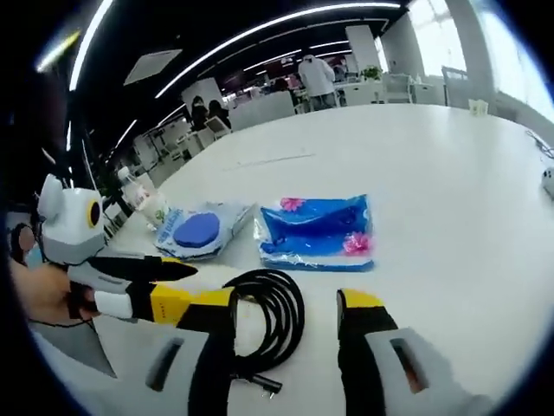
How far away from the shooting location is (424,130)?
0.368m

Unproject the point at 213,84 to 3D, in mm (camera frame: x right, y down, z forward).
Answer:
(-2252, -3914, 4349)

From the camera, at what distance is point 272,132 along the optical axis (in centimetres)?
71.5

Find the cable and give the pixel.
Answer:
[268,316]

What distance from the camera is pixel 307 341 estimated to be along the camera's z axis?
126 millimetres

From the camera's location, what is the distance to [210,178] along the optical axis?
0.501 metres

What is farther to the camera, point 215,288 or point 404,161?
point 404,161

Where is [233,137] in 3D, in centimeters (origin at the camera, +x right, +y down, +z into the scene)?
(-29.3, -40.7, 93.0)

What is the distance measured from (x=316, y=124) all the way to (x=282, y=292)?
62.3cm

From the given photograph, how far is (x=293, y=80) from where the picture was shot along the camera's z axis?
98.75 inches

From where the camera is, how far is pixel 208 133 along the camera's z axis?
122.33 inches

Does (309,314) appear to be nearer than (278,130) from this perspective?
Yes

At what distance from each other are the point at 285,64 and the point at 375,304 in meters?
3.539

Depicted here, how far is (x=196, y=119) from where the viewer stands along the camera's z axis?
287.7 centimetres

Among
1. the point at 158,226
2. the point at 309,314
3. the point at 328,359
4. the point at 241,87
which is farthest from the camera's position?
the point at 241,87

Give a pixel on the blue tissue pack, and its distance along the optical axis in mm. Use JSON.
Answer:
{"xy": [316, 230], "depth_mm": 204}

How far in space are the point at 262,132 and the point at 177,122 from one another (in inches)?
212.24

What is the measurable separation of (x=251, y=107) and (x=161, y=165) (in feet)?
15.272

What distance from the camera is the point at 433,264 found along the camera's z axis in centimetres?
13.4
